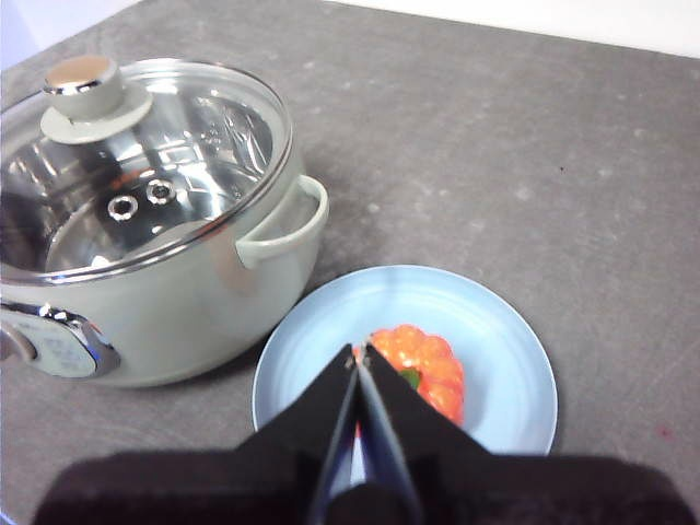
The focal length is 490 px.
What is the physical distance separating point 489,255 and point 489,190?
0.282 feet

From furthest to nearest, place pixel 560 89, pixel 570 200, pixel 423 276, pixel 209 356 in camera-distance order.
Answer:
pixel 560 89 → pixel 570 200 → pixel 423 276 → pixel 209 356

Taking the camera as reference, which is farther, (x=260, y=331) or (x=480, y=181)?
(x=480, y=181)

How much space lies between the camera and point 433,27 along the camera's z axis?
73.3cm

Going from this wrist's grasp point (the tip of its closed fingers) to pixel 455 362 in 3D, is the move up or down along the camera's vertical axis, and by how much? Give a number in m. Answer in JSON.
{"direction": "down", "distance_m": 0.037}

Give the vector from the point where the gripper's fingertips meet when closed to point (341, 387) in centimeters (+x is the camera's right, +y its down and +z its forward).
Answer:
(-0.3, 0.0, -3.3)

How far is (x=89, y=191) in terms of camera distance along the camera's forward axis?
40.9 cm

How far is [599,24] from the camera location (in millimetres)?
655

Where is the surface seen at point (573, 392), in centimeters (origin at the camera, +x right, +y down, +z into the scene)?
(14.9, 9.1, 34.4)

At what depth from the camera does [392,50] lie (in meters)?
0.693

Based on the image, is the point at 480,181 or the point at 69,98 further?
the point at 480,181

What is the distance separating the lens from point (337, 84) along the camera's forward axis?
2.108 ft

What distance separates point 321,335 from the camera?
38.3 centimetres

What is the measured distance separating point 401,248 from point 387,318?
0.079 metres

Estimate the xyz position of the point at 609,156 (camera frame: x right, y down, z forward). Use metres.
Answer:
(0.255, -0.106, 0.505)

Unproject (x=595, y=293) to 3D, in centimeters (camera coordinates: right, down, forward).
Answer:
(18.9, 2.6, 39.6)

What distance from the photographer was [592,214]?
1.489 feet

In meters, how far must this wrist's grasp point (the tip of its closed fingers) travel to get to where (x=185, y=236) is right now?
0.178

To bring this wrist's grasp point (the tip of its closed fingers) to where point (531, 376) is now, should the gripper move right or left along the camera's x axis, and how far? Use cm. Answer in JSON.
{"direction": "right", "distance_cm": 11.8}

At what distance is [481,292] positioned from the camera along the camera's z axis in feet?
1.237

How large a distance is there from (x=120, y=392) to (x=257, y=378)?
4.50 inches

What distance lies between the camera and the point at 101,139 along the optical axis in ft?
1.000

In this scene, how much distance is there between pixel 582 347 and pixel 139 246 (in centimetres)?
37.5

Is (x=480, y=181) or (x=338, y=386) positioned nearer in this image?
(x=338, y=386)

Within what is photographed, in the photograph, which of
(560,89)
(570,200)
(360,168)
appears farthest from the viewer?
(560,89)

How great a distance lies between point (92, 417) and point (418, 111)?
455 millimetres

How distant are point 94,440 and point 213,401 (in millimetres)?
84
